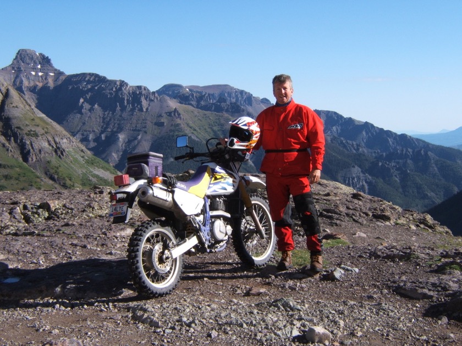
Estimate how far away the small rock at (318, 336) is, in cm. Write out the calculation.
Edge pixels: (305, 333), (331, 336)
True span ~ 24.1 cm
Span in pixels = sqrt((331 - 305)**2 + (336 - 333)**2) = 26 px
Focal length ~ 480 px
Distance = focal length * true span / span in pixels = 480 * 24.1 / 26 = 444.9 cm
